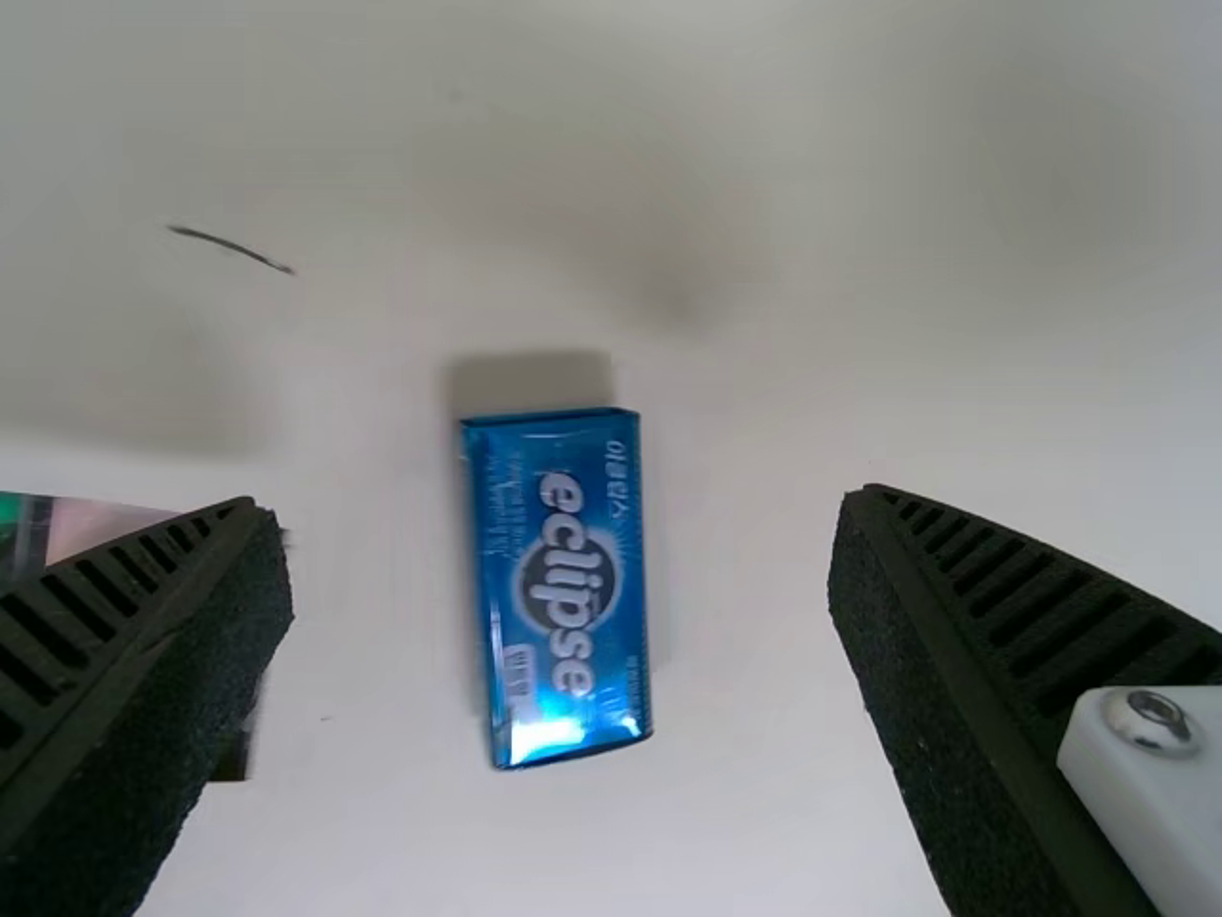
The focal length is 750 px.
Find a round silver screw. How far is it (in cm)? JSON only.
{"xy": [1138, 715], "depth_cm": 6.3}
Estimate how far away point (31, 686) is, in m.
0.07
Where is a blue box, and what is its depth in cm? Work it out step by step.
Pixel: (554, 476)
Endpoints: (549, 413), (578, 756)
Apparent size = √((578 − 549)² + (756 − 413)²) = 344 px
Real size ≈ 7.9 cm
Distance = focal length × real size ÷ apparent size = 750 × 7.9 ÷ 344 = 17.2 cm
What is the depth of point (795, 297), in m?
0.20
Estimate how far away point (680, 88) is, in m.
0.18
